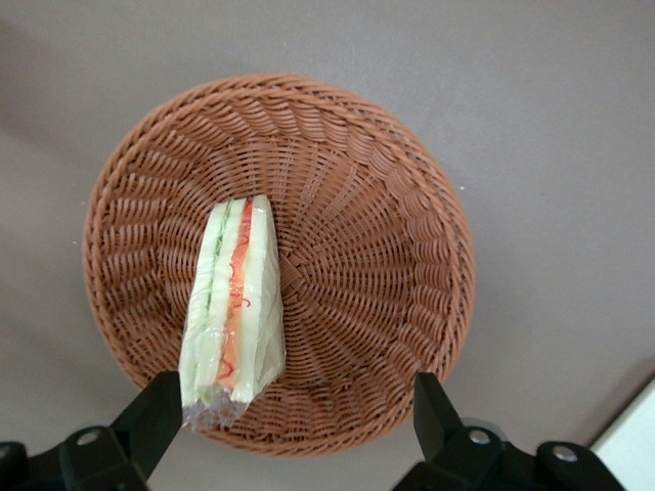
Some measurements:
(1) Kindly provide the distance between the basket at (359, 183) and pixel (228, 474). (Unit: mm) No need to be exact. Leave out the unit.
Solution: 323
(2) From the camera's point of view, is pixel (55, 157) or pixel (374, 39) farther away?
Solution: pixel (55, 157)
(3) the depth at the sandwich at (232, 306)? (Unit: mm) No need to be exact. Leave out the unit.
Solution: 256
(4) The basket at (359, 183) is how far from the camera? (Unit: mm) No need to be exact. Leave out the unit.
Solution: 307
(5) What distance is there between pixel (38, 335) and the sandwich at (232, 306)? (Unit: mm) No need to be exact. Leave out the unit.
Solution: 265
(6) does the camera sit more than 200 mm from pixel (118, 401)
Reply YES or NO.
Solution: YES
